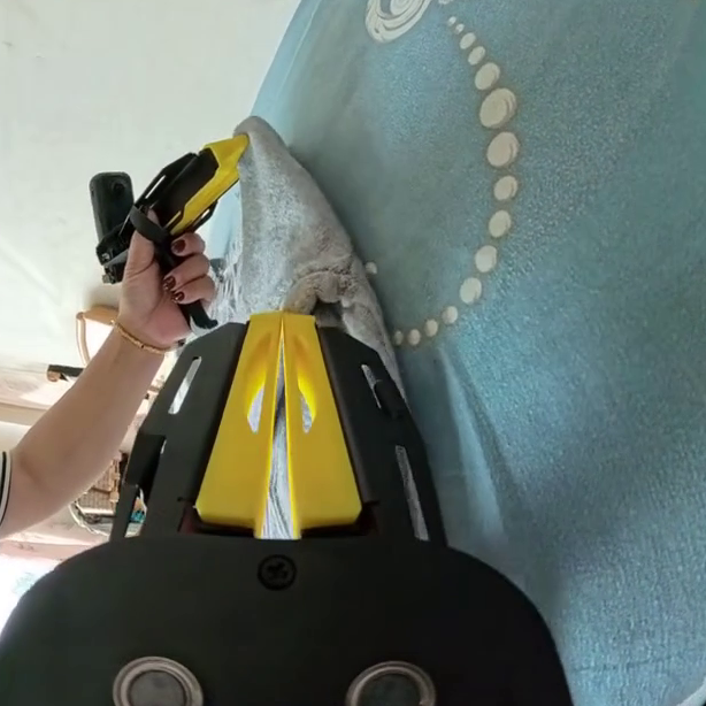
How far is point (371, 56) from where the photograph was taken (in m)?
0.157

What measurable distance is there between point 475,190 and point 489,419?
3.16 inches

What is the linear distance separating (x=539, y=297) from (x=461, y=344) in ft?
0.108

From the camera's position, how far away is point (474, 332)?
11.1cm

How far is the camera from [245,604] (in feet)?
0.135

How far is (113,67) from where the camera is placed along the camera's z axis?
0.847ft

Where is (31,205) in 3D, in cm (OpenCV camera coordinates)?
(-63.0, -29.4, 38.2)

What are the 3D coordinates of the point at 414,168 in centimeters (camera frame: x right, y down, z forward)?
(3.2, -8.3, 13.6)

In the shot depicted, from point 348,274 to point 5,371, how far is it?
1.752m

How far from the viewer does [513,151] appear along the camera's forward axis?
0.310 ft

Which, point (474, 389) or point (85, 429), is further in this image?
point (85, 429)

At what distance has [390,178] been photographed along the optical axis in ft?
0.490

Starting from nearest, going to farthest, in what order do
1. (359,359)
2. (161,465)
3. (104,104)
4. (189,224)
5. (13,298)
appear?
(161,465) → (359,359) → (189,224) → (104,104) → (13,298)

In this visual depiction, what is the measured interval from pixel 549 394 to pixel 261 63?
1.706 feet

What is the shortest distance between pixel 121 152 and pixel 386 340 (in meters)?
0.570

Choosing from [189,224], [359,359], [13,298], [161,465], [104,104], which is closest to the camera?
[161,465]

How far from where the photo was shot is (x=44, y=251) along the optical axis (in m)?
0.484

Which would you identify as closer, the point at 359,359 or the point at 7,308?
the point at 359,359

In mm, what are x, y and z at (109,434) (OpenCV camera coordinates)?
(-228, 85, 248)

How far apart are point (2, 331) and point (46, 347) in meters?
0.177

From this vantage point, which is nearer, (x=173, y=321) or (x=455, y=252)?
(x=455, y=252)

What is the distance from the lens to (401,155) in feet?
0.466

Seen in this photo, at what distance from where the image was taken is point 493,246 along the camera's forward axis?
0.105 m
